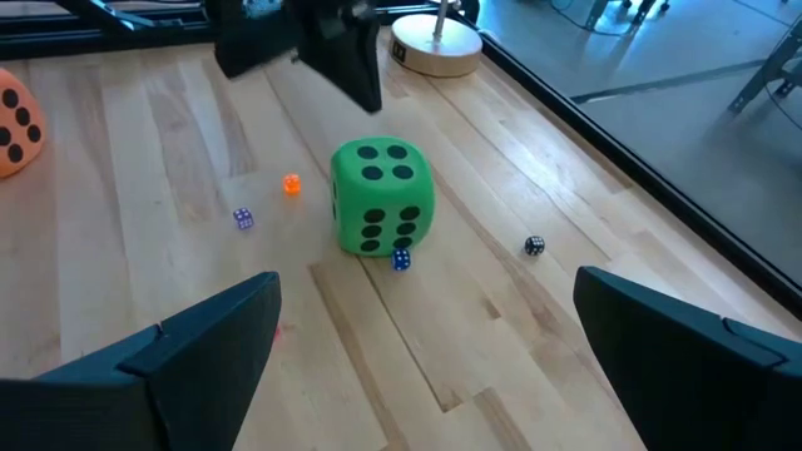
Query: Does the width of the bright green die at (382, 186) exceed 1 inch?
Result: Yes
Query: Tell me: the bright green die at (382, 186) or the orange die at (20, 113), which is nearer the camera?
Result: That would be the bright green die.
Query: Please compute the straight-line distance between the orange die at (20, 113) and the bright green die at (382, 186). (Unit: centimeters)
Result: Around 34.1 centimeters.
